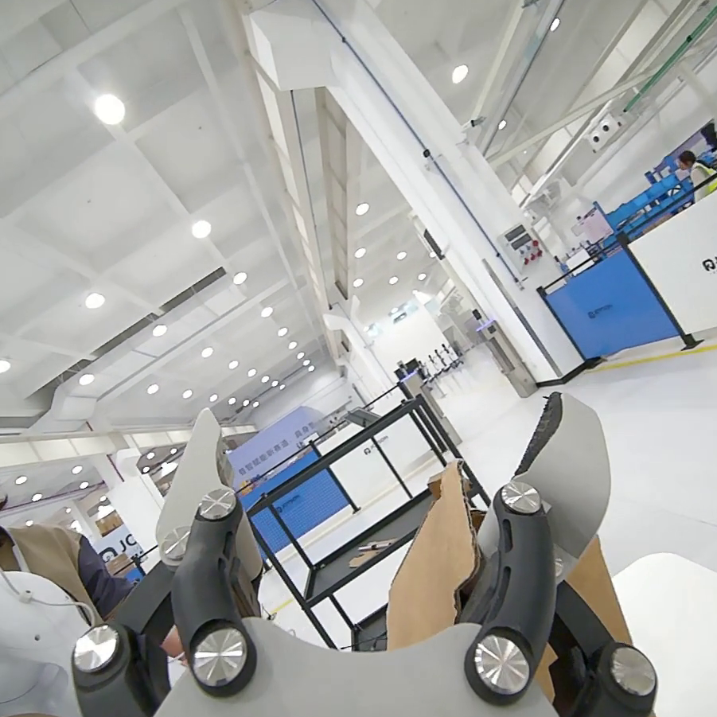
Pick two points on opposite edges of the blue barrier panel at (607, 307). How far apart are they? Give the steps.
Real span: about 86.7 cm
Opposite edges: (584, 272), (633, 347)
Span in the image = sqrt((633 - 584)^2 + (347 - 272)^2) = 90 px
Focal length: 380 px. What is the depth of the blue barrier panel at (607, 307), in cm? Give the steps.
Distance = focal length * real span / span in the image = 380 * 86.7 / 90 = 366.1 cm
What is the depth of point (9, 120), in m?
2.302
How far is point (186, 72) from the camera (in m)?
2.802
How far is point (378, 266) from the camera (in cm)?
616.6
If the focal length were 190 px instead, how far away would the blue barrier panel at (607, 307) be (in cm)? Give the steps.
Distance = focal length * real span / span in the image = 190 * 86.7 / 90 = 183.0 cm
